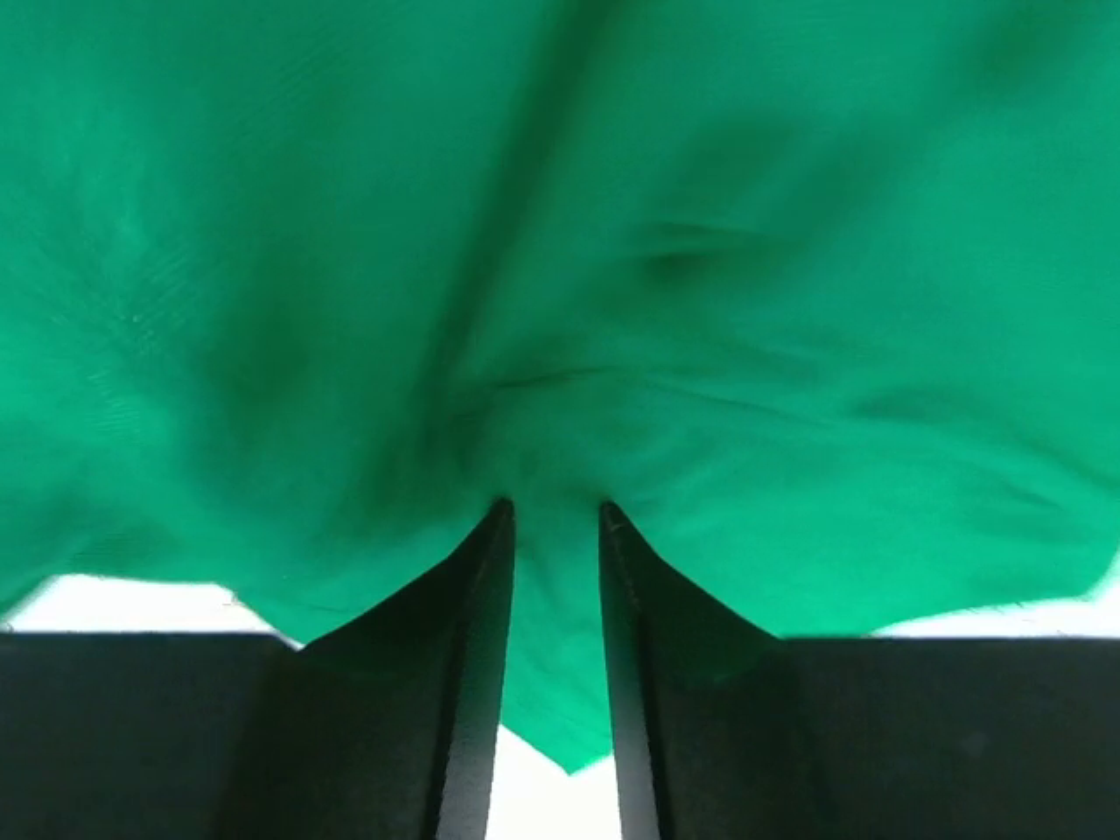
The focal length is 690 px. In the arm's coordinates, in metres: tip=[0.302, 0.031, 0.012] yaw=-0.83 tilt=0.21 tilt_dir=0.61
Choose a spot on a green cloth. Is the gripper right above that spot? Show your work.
Green cloth: at (756, 272)
Going straight down, the gripper lands at: (554, 516)
Gap right in the picture ≈ 0.034 m
Gap up in the picture ≈ 0.057 m
Picture right, in the arm's axes = (cos(yaw), sin(yaw)) = (cos(-0.83), sin(-0.83)) = (0.675, -0.738)
Picture up, in the arm's axes = (-sin(yaw), cos(yaw)) = (0.738, 0.675)
Move = gap right × picture right + gap up × picture up = 0.034 × (0.675, -0.738) + 0.057 × (0.738, 0.675) = (0.065, 0.013) m
New position = tip + move = (0.302, 0.031) + (0.065, 0.013) = (0.367, 0.044) m
Distance to move = √(0.065² + 0.013²) = 0.066 m
Lined up (within 0.02 m)? 0.066 ≥ 0.02, so no
